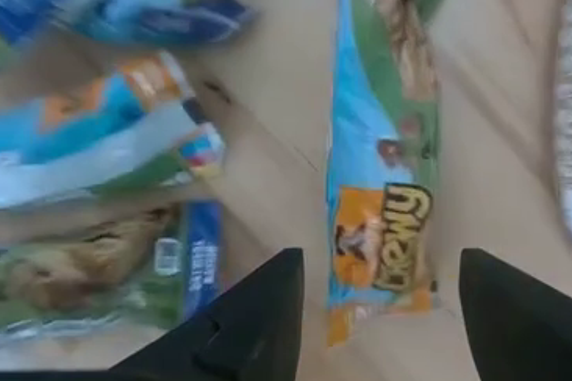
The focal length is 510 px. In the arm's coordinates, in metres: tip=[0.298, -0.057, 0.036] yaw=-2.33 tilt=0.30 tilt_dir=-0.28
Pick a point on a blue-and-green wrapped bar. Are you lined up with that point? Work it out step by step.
Blue-and-green wrapped bar: at (383, 145)
Going straight down, the gripper lands at: (388, 243)
Offset right in the picture ≈ -0.001 m
Offset up in the picture ≈ 0.025 m
Picture right, in the arm's axes = (cos(yaw), sin(yaw)) = (cos(-2.33), sin(-2.33)) = (-0.688, -0.725)
Picture up, in the arm's axes = (-sin(yaw), cos(yaw)) = (0.725, -0.688)
Move = offset right × picture right + offset up × picture up = -0.001 × (-0.688, -0.725) + 0.025 × (0.725, -0.688) = (0.019, -0.016) m
Target = tip + move = (0.298, -0.057) + (0.019, -0.016) = (0.317, -0.073) m
Distance to move = √(0.019² + (-0.016)²) = 0.025 m
Lined up (within 0.02 m)? 0.025 ≥ 0.02, so no
